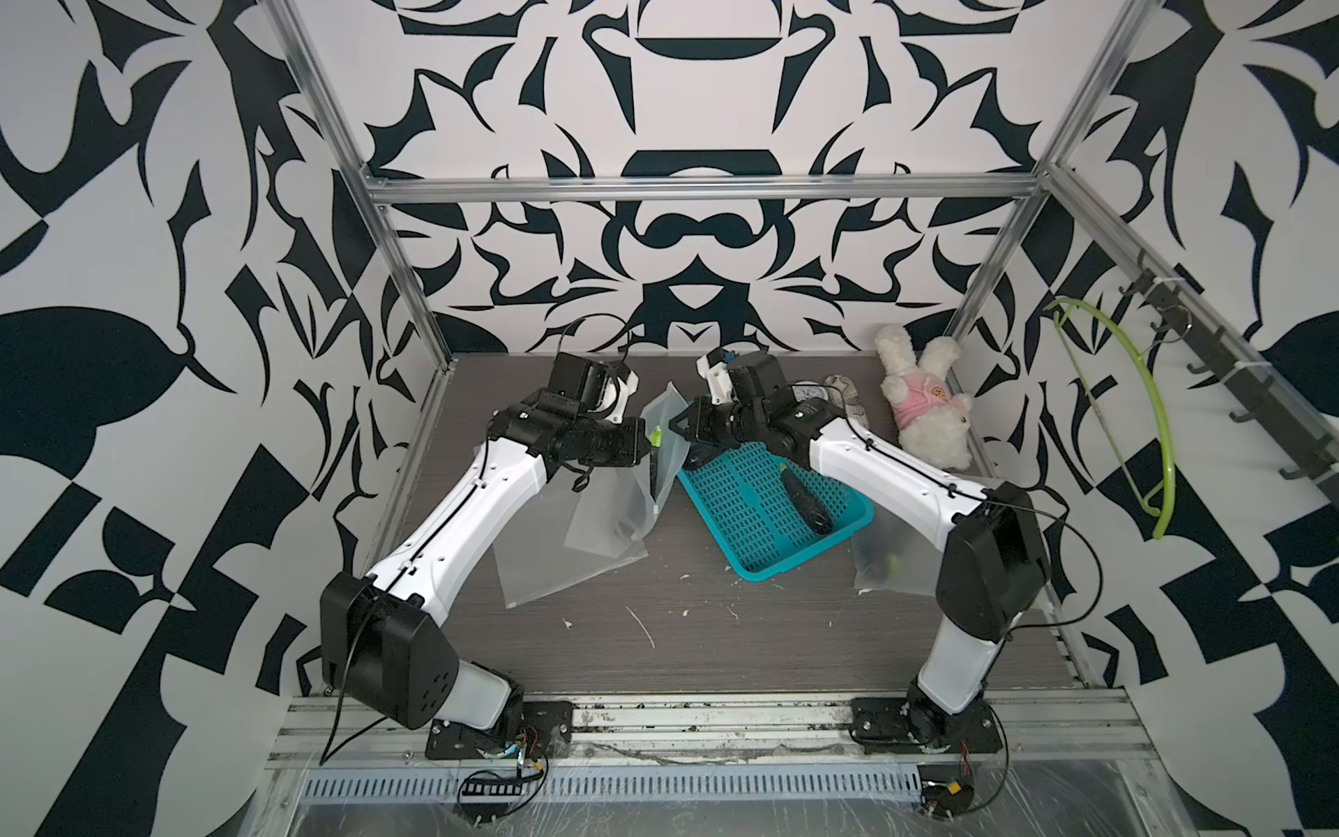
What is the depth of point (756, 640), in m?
0.836
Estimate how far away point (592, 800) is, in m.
0.700
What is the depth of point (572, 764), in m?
0.723
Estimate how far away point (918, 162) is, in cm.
92.9
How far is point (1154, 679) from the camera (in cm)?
73.6
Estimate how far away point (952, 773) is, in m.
0.730
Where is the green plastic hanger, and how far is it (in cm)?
(1161, 501), 67.6 cm
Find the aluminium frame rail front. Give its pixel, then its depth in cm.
(1100, 733), 76.4 cm
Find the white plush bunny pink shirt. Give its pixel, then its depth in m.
(929, 413), 1.009 m
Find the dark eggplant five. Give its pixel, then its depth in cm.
(814, 512), 93.1 cm
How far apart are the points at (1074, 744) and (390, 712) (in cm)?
88.2
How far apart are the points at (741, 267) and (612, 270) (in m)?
0.268
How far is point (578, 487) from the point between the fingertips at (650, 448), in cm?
15.7
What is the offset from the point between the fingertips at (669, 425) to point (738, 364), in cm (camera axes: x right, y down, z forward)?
8.8, -8.3, -17.2
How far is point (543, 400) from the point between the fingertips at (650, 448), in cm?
22.8
